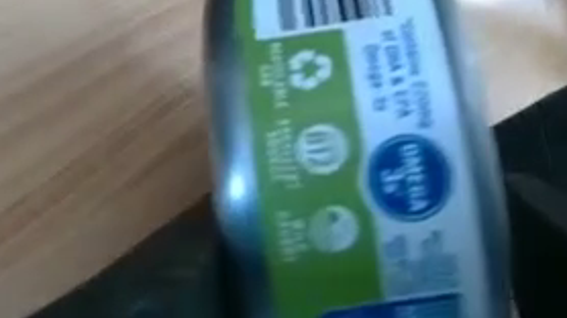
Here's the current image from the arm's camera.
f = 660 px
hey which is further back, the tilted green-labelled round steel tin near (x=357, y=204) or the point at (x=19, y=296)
The point at (x=19, y=296)
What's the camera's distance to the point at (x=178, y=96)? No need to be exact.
0.14 metres
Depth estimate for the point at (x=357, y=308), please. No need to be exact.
0.09 metres
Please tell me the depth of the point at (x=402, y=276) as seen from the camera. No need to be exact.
0.08 metres
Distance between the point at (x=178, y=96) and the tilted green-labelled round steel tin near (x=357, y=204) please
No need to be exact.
0.07 metres
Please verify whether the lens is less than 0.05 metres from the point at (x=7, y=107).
No
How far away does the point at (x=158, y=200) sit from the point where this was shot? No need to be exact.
0.13 metres
